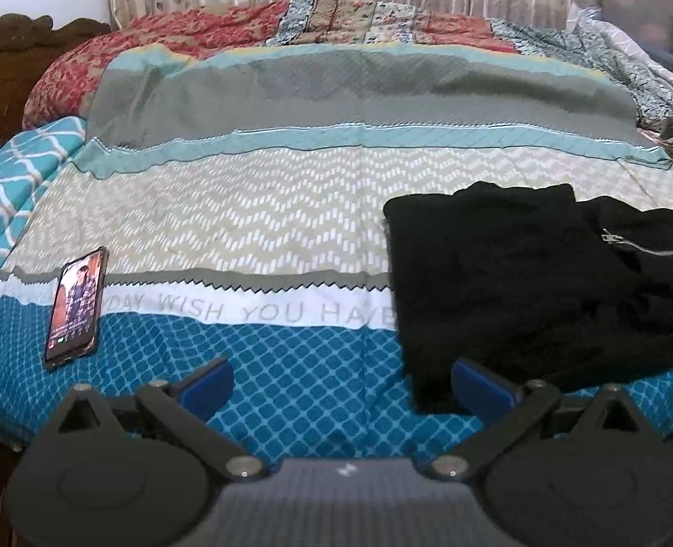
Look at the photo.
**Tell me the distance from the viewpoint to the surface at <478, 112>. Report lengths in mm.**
roughly 588 millimeters

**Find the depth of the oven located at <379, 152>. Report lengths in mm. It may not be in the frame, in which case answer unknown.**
unknown

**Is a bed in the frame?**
yes

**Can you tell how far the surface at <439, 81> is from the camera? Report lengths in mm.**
roughly 625 millimeters

